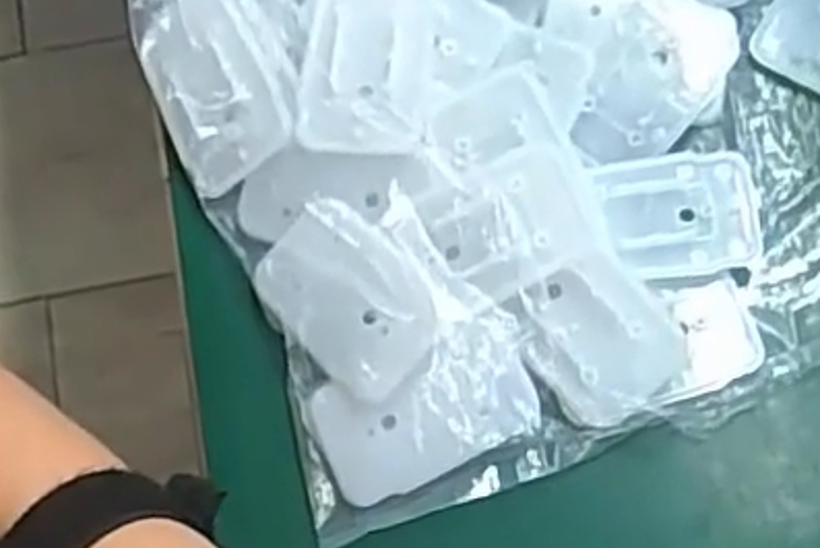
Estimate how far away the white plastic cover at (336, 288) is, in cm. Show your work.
Edges: (281, 237), (421, 362)
Physical span ≈ 6.1 cm
Span in the image = sqrt((421 - 281)^2 + (362 - 237)^2) = 188 px
Focal length ≈ 1170 px
Depth = focal length * physical span / span in the image = 1170 * 6.1 / 188 = 38.0 cm
